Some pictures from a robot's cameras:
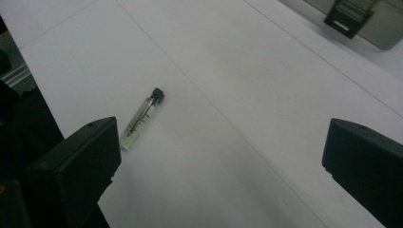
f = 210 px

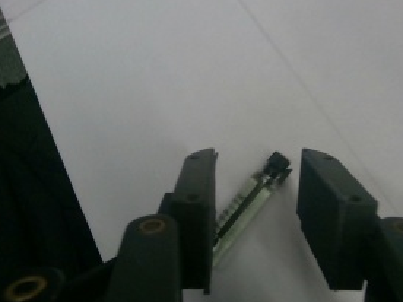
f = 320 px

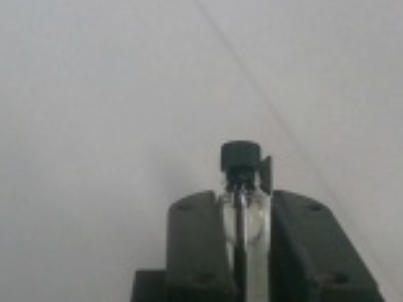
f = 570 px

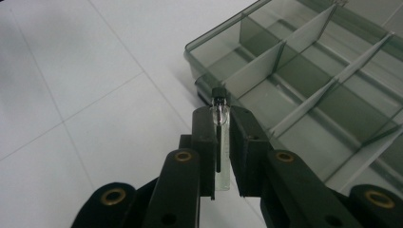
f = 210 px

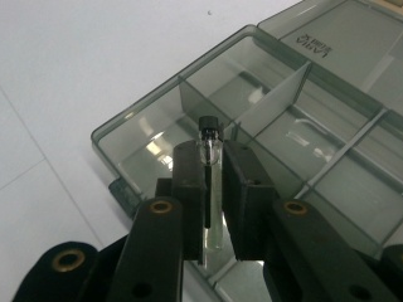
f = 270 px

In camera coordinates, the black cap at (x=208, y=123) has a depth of four inches.
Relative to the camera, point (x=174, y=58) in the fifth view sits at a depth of nine inches.
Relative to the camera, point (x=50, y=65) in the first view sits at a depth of eight inches.
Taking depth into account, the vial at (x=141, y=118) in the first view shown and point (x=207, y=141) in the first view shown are two inches apart.
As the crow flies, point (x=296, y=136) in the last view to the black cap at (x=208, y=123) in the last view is four inches.
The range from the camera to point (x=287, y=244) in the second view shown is five inches.
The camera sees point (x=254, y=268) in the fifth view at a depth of six inches.
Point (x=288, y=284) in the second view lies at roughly five inches from the camera.
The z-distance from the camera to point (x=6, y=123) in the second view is eleven inches.
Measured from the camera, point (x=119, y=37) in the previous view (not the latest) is ten inches away.
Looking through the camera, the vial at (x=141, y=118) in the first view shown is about six inches away.
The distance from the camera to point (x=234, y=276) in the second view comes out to five inches.
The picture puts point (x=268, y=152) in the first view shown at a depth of six inches.
